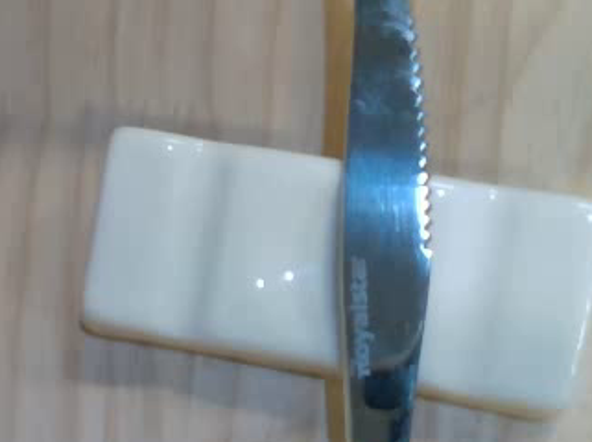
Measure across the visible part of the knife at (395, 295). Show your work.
True size ≈ 1.7 cm
Edge pixels: (343, 295), (426, 296)
Size in pixels = √((426 - 343)² + (296 - 295)²) = 83 px
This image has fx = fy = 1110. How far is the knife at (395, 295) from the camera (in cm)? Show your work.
Depth = focal length × true size / size in pixels = 1110 × 1.7 / 83 = 22.7 cm
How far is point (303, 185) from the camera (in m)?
0.236
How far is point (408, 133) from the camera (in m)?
0.238
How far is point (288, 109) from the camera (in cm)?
25.7
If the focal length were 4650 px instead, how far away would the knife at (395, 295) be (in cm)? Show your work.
Depth = focal length × true size / size in pixels = 4650 × 1.7 / 83 = 95.2 cm
